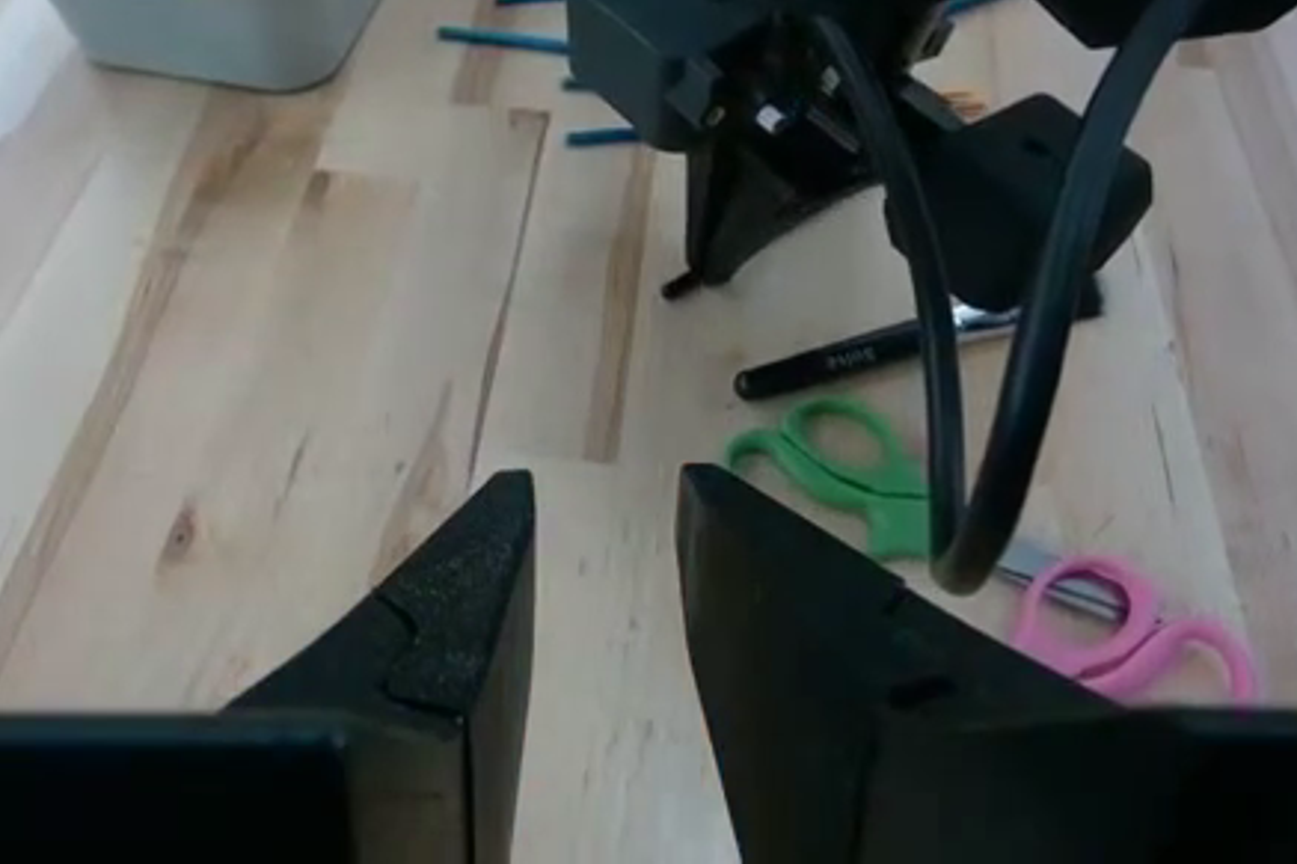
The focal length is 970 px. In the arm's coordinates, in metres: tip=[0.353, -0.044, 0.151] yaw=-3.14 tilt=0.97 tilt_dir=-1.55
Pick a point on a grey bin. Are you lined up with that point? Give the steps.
Grey bin: pixel (256, 31)
Going straight down, the gripper lands at: (581, 791)
Gap right in the picture: about -0.118 m
Gap up in the picture: about 0.266 m
Picture right, in the arm's axes = (cos(yaw), sin(yaw)) = (cos(-3.14), sin(-3.14)) = (-1.000, -0.002)
Picture up, in the arm's axes = (-sin(yaw), cos(yaw)) = (0.002, -1.000)
Move = gap right * picture right + gap up * picture up = -0.118 * (-1.000, -0.002) + 0.266 * (0.002, -1.000) = (0.119, -0.266) m
New position = tip + move = (0.353, -0.044) + (0.119, -0.266) = (0.472, -0.310) m
Length of the move = sqrt(0.119^2 + (-0.266)^2) = 0.291 m
Lined up (within 0.02 m)? 0.291 >= 0.02, so no
